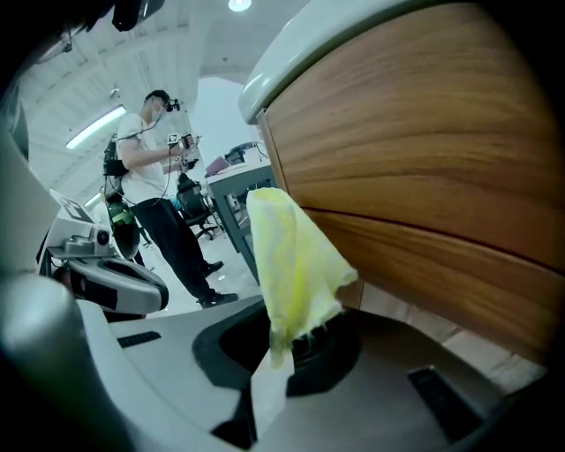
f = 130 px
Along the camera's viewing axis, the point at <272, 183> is 80.4 centimetres out.
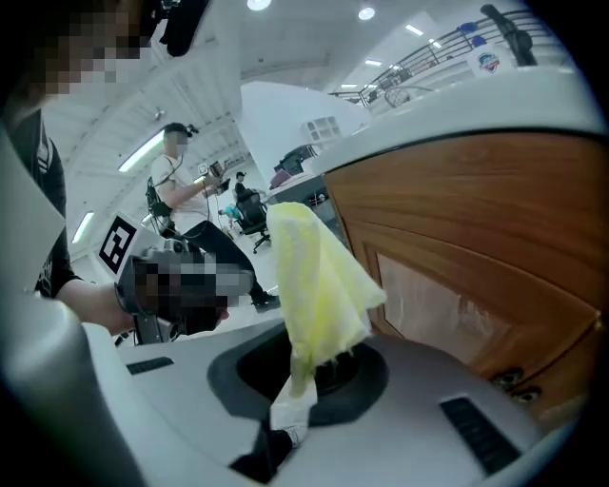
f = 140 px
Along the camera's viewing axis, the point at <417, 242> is 11.2 centimetres out.
